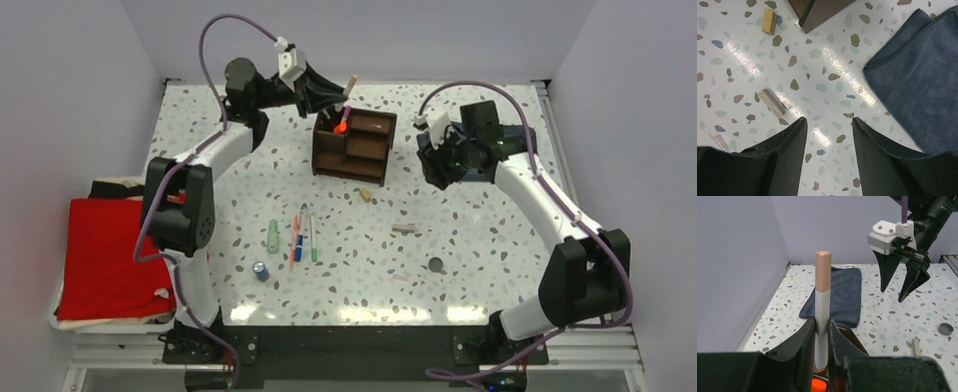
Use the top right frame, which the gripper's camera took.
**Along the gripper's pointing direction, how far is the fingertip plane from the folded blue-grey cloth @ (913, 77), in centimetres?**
12.1

